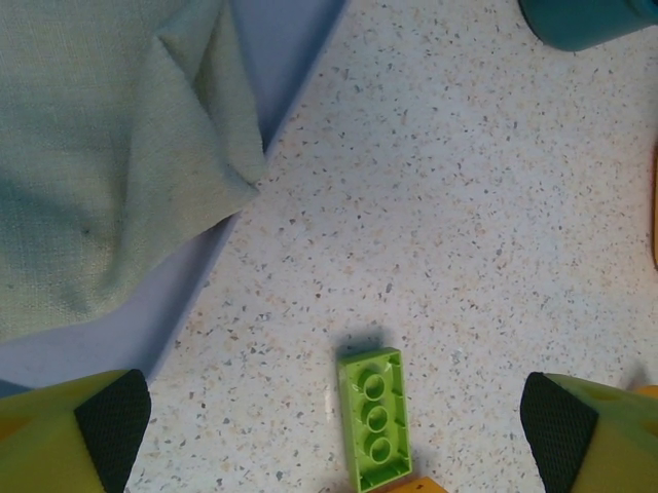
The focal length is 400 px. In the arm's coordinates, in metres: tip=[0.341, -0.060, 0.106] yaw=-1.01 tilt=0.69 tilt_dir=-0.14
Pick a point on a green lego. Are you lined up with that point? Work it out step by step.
Green lego: pixel (375, 421)
Spot straight below the gripper: (234, 330)
Offset right in the picture ~ 0.068 m
Offset up in the picture ~ -0.048 m
Picture right, in the arm's axes = (cos(yaw), sin(yaw)) = (cos(-1.01), sin(-1.01)) = (0.532, -0.847)
Picture up, in the arm's axes = (-sin(yaw), cos(yaw)) = (0.847, 0.532)
Move = offset right * picture right + offset up * picture up = 0.068 * (0.532, -0.847) + (-0.048) * (0.847, 0.532) = (-0.004, -0.083) m
New position = tip + move = (0.341, -0.060) + (-0.004, -0.083) = (0.337, -0.143) m
Length of the move = sqrt((-0.004)**2 + (-0.083)**2) = 0.083 m
Lined up (within 0.02 m)? 0.083 >= 0.02, so no
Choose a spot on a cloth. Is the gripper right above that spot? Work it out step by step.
Cloth: pixel (104, 154)
Spot straight below the gripper: (234, 330)
Offset right in the picture ~ -0.051 m
Offset up in the picture ~ 0.065 m
Picture right, in the arm's axes = (cos(yaw), sin(yaw)) = (cos(-1.01), sin(-1.01)) = (0.532, -0.847)
Picture up, in the arm's axes = (-sin(yaw), cos(yaw)) = (0.847, 0.532)
Move = offset right * picture right + offset up * picture up = -0.051 * (0.532, -0.847) + 0.065 * (0.847, 0.532) = (0.028, 0.078) m
New position = tip + move = (0.341, -0.060) + (0.028, 0.078) = (0.369, 0.018) m
Length of the move = sqrt(0.028**2 + 0.078**2) = 0.083 m
Lined up (within 0.02 m)? 0.083 >= 0.02, so no
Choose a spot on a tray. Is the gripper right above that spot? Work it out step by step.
Tray: pixel (278, 40)
Spot straight below the gripper: (234, 330)
Offset right in the picture ~ 0.017 m
Offset up in the picture ~ 0.132 m
Picture right, in the arm's axes = (cos(yaw), sin(yaw)) = (cos(-1.01), sin(-1.01)) = (0.532, -0.847)
Picture up, in the arm's axes = (-sin(yaw), cos(yaw)) = (0.847, 0.532)
Move = offset right * picture right + offset up * picture up = 0.017 * (0.532, -0.847) + 0.132 * (0.847, 0.532) = (0.121, 0.056) m
New position = tip + move = (0.341, -0.060) + (0.121, 0.056) = (0.462, -0.004) m
Length of the move = sqrt(0.121**2 + 0.056**2) = 0.133 m
Lined up (within 0.02 m)? 0.133 >= 0.02, so no
